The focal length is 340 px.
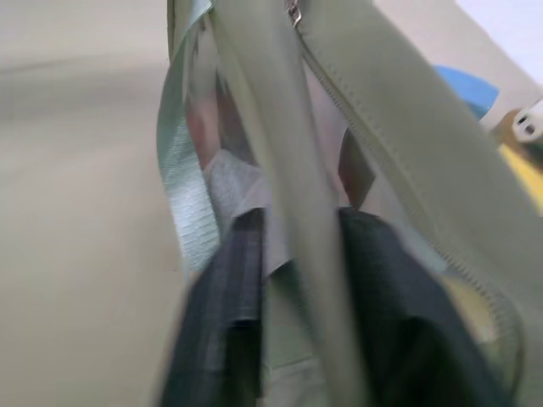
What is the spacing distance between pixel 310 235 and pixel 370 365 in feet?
0.094

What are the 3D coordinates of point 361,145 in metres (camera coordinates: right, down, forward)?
(0.030, -0.018, 0.105)

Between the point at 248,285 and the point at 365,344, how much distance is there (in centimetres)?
2.6

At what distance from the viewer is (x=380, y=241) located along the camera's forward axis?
69 millimetres

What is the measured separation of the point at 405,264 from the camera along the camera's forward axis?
65 millimetres

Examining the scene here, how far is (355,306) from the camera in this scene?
0.069 metres

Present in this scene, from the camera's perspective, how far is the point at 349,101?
0.104m

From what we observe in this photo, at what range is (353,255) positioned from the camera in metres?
0.071

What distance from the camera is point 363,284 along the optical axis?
66 mm

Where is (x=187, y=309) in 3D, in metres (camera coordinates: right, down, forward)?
(-0.015, 0.020, 0.063)

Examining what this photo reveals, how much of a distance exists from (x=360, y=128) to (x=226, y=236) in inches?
2.26

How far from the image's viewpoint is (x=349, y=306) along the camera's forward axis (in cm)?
7.0

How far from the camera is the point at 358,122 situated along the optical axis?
10.4 centimetres

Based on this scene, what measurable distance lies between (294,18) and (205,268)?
8.0 centimetres

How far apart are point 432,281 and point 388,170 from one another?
0.163ft

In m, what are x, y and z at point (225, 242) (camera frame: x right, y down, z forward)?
(-0.009, 0.009, 0.072)

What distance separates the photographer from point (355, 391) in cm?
6.4
